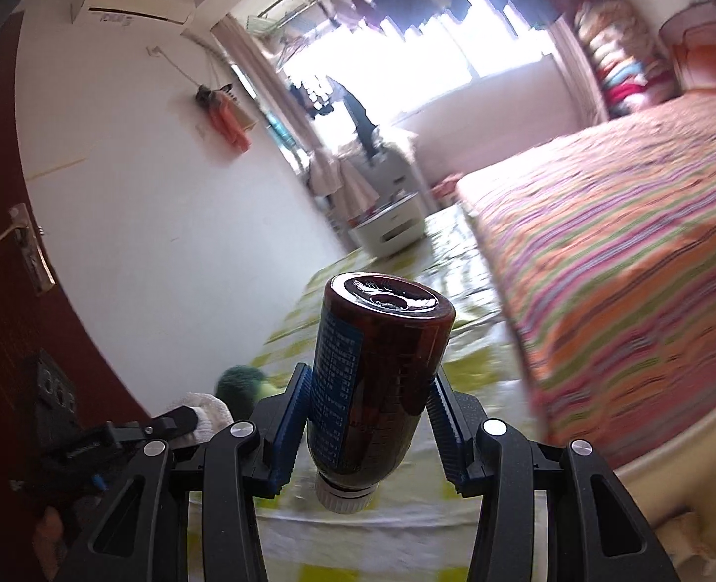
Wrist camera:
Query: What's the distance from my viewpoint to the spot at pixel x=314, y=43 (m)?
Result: about 1.939 m
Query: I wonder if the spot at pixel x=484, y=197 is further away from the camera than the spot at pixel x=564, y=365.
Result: yes
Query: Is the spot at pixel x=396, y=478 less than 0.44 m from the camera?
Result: yes
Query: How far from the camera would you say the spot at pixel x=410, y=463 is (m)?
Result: about 0.224 m
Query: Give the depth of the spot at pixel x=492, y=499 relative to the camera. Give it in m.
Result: about 0.050 m
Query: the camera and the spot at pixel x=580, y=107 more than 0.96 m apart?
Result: yes
